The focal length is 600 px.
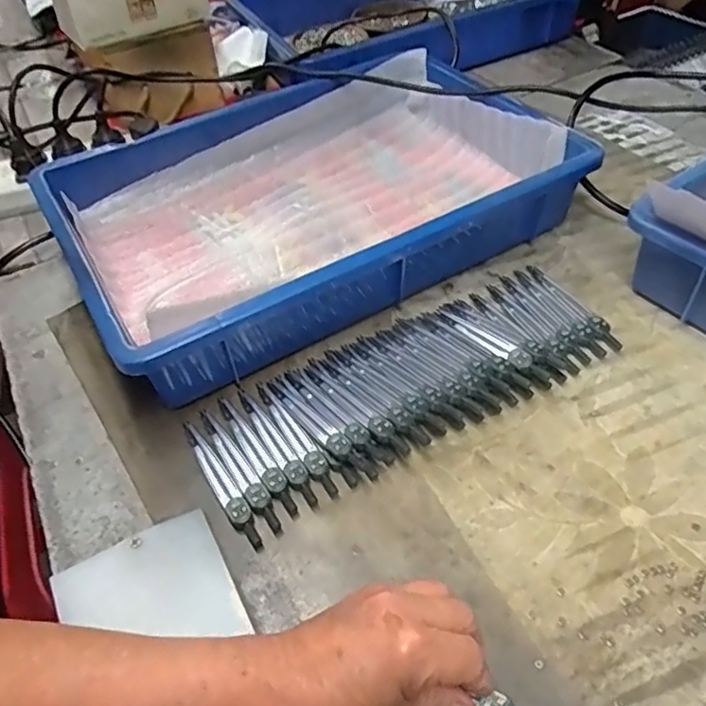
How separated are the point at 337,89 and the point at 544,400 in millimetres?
395

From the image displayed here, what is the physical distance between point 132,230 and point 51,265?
0.08 m

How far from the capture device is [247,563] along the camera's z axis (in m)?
0.36

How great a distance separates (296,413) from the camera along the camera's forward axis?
0.42 metres

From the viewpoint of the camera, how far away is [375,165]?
2.021 ft

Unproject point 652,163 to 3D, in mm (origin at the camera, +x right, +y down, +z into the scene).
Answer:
(307, -195, 613)

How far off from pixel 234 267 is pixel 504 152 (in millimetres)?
285

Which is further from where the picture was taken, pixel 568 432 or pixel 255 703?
pixel 568 432

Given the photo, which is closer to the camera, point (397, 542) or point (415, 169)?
point (397, 542)

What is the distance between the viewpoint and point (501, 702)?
29.5 centimetres

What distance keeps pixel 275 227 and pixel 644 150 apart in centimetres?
39.6

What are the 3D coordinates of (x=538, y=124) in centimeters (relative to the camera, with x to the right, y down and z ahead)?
(16.3, -20.2, 52.7)

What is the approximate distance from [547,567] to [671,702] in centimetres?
8.4

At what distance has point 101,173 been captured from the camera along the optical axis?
1.822 ft

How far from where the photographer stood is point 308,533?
1.215 ft

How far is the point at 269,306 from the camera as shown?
40.6cm

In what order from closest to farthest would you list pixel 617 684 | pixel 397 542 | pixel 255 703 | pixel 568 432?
pixel 255 703 → pixel 617 684 → pixel 397 542 → pixel 568 432

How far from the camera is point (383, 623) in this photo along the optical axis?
0.27m

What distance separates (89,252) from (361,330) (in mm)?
239

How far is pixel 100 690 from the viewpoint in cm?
25.3

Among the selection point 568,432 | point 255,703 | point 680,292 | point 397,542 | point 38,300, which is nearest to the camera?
point 255,703

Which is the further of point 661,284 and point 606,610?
point 661,284

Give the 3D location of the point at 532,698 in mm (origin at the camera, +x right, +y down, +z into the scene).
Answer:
(91, 176, 303)
